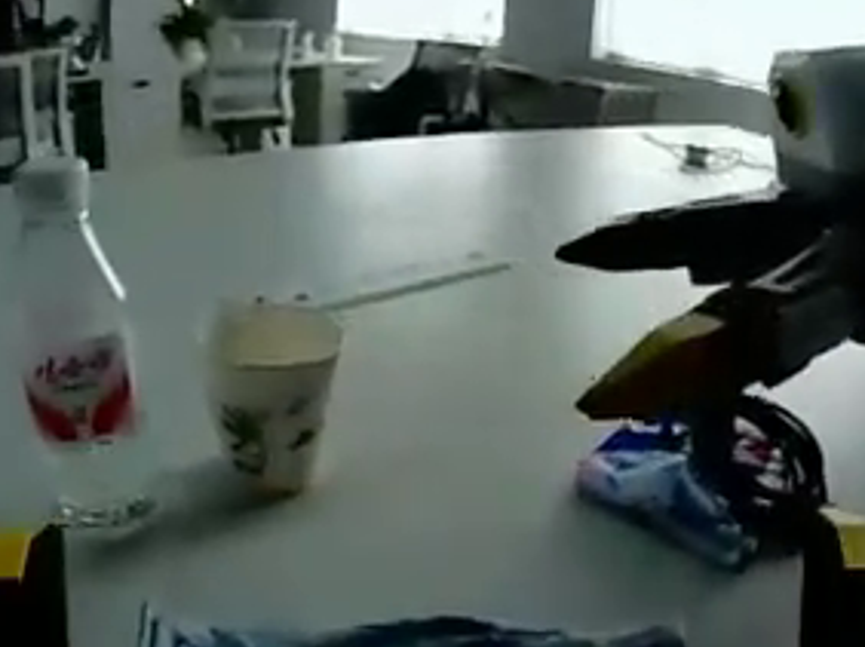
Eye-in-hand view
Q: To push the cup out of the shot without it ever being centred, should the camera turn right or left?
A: Right.
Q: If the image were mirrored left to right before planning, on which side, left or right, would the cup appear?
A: Right.
